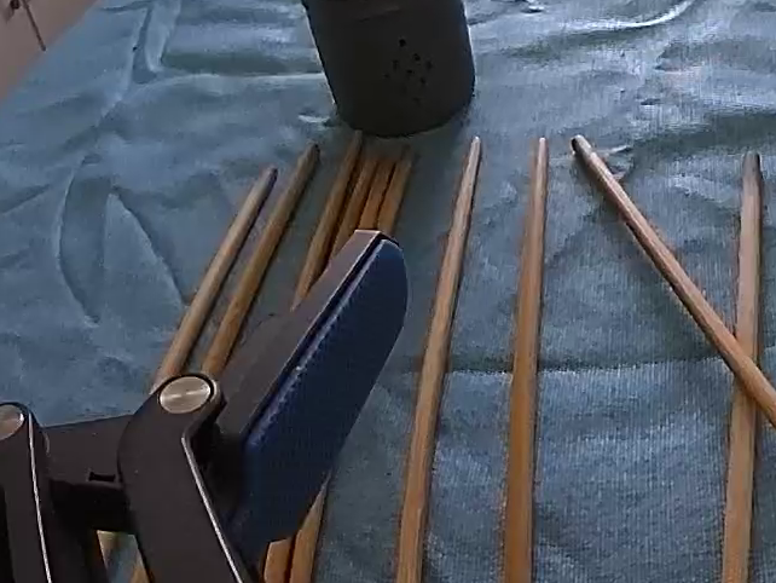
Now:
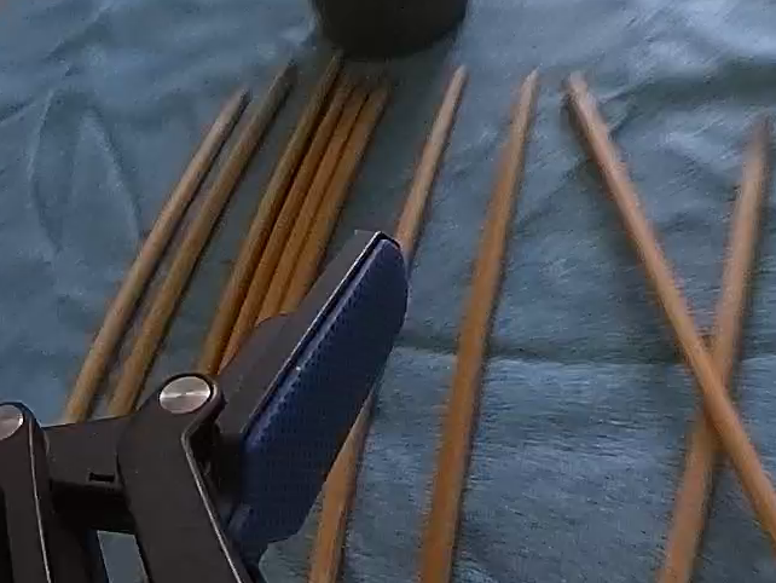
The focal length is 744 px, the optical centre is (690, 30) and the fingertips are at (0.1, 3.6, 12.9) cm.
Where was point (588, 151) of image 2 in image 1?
[603, 196]
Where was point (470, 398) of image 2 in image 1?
[529, 405]
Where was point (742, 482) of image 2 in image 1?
out of view
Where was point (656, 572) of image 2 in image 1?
[719, 530]
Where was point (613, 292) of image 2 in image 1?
[642, 307]
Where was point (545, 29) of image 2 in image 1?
[548, 102]
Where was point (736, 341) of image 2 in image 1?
[756, 334]
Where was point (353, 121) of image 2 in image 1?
[383, 189]
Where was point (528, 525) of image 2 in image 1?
[597, 506]
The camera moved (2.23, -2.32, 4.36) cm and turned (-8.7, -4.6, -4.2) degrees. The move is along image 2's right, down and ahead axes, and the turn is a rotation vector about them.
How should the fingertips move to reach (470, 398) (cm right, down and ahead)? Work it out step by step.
In image 1: (529, 405)
Lens distortion: large, but it mostly cancels out here
With the camera's turn undone = (529, 405) rotated by (8.7, 4.6, 4.2) degrees = (577, 259)
Parallax in y = 259 - 398 = -139 px
Pixels from centre = 259 - 30 = 229 px
Depth = (focal length * move down - pixels from centre * move ahead) / parallax = (744 * (-2.32) - 229 * 4.36) / (-139) = (-1726.08 - 998.44) / (-139) = -2724.52 / (-139) = 19.6 cm
Right of the camera ~ -6.6 cm
Down from the camera ~ 11.0 cm
From the fingertips = (right, down, depth) - fingertips = (-6.6, 11.0, 19.6) - (0.1, 3.6, 12.9) = (-6.7, 7.4, 6.7) cm
Between the fingers? no
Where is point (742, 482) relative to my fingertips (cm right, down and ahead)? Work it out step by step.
In image 1: out of view, so can't triangulate
Depth ~ 16.5 cm
Right of the camera ~ 1.3 cm
Down from the camera ~ 11.6 cm
From the fingertips = (right, down, depth) - fingertips = (1.3, 11.6, 16.5) - (0.1, 3.6, 12.9) = (1.2, 8.0, 3.6) cm
Between the fingers? no
